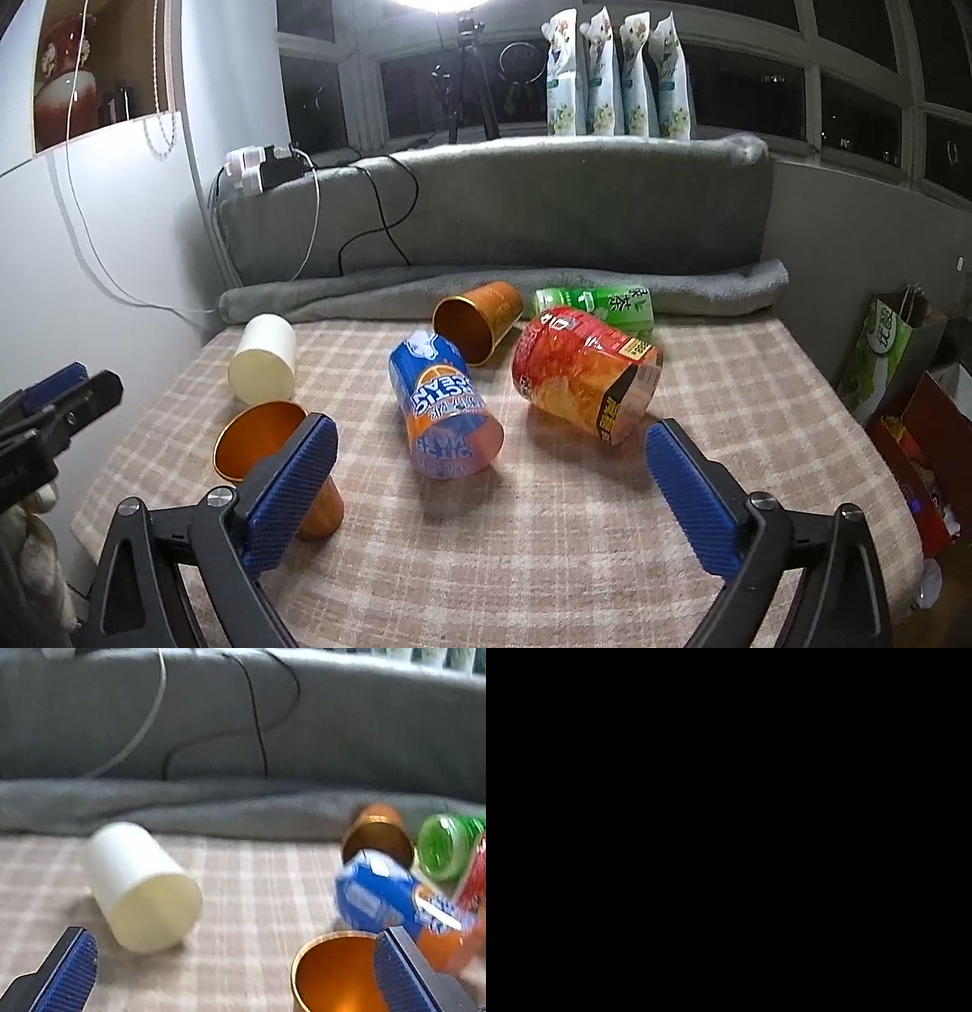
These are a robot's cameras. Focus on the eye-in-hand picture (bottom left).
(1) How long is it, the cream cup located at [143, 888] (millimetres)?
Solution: approx. 115 millimetres
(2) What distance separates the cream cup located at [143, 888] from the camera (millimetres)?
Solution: approx. 291 millimetres
